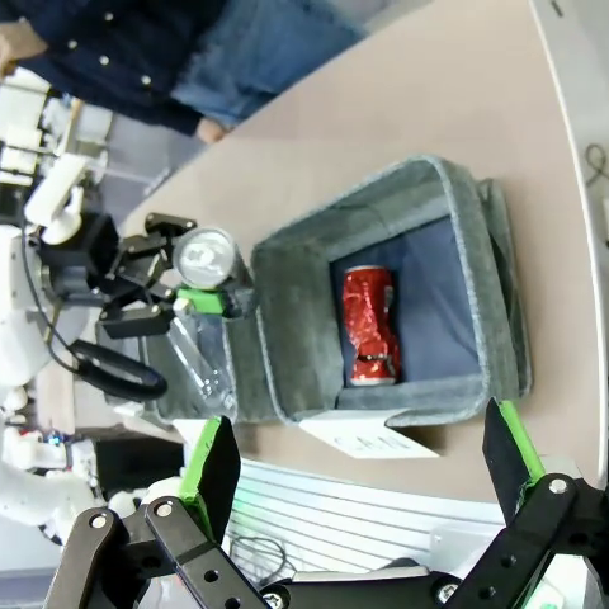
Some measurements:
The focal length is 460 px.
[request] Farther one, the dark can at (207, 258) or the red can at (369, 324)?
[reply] The more distant is the red can.
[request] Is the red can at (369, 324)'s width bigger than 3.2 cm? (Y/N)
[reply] Y
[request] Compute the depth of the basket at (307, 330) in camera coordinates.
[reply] It's 0.583 m away.
